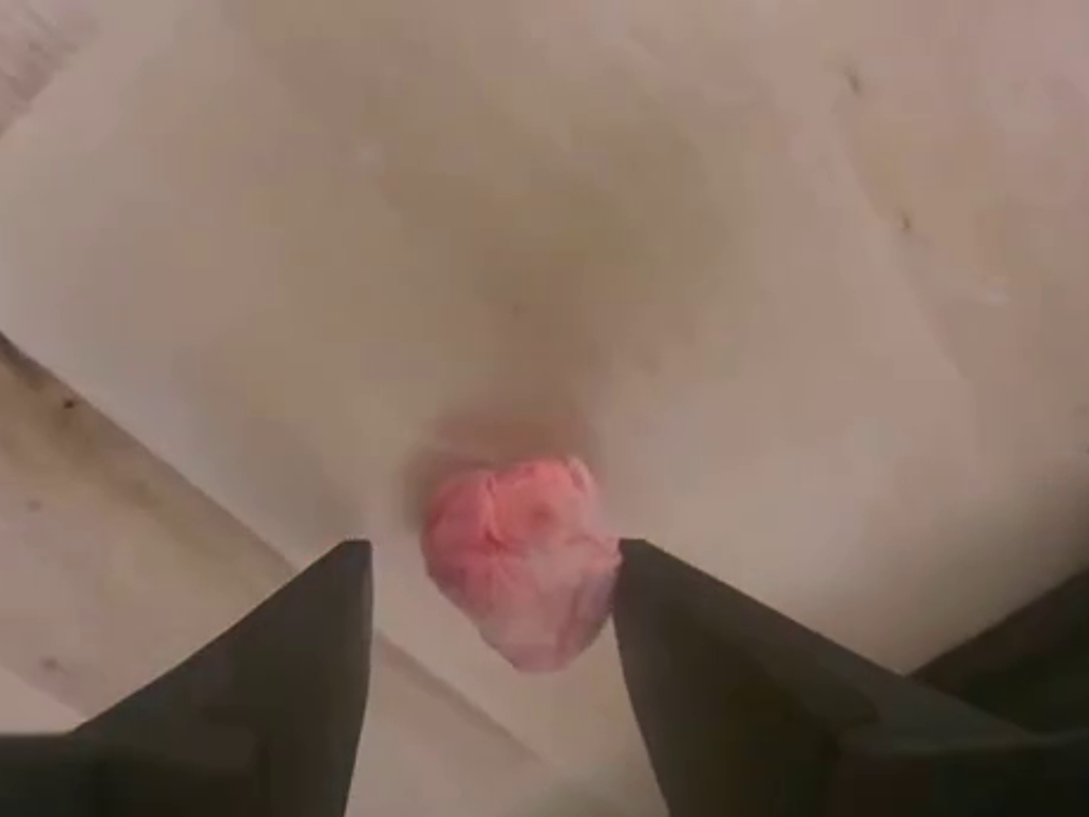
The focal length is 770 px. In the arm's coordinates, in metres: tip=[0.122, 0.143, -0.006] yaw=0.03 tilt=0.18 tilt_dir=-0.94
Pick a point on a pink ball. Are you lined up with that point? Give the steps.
Pink ball: at (523, 568)
Where the gripper would land: (502, 549)
Offset right in the image ≈ 0.003 m
Offset up in the image ≈ -0.001 m
Image right, in the arm's axes = (cos(yaw), sin(yaw)) = (cos(0.03), sin(0.03)) = (1.000, 0.030)
Image up, in the arm's axes = (-sin(yaw), cos(yaw)) = (-0.030, 1.000)
Move = offset right * image right + offset up * image up = 0.003 * (1.000, 0.030) + (-0.001) * (-0.030, 1.000) = (0.003, -0.001) m
New position = tip + move = (0.122, 0.143) + (0.003, -0.001) = (0.125, 0.142) m
Length of the move = sqrt(0.003^2 + (-0.001)^2) = 0.003 m
Lined up (within 0.02 m)? 0.003 < 0.02, so yes
